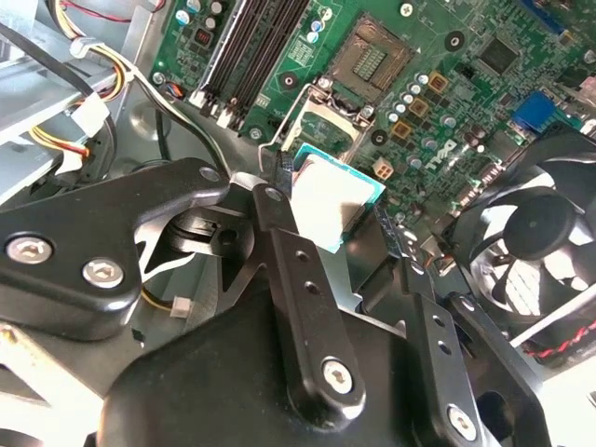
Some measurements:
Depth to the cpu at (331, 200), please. 151 mm
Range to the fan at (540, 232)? 181 mm
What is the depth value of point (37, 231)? 66 mm
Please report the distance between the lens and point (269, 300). 82 mm
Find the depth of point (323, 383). 62 mm
